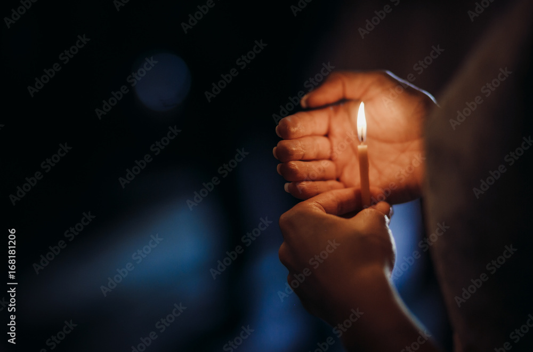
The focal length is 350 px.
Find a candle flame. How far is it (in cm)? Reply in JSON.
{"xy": [361, 123], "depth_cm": 29.9}
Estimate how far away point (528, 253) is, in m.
0.253
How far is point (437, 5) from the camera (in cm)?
43.0
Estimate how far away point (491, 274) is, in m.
0.264
